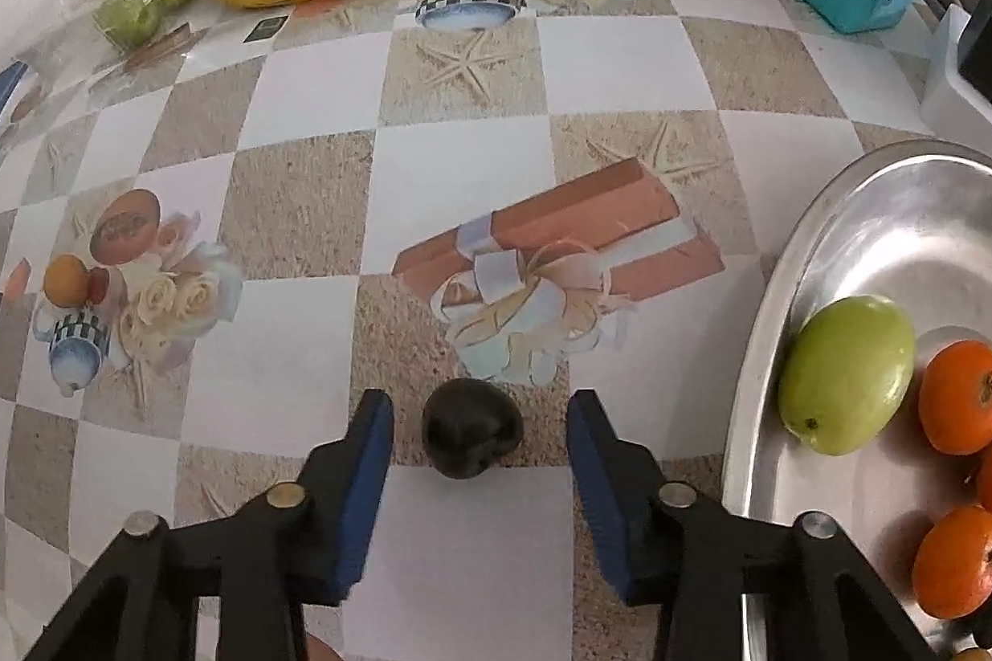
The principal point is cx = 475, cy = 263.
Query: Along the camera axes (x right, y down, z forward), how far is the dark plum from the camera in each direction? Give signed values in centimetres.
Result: (-0.1, 4.0, 11.7)
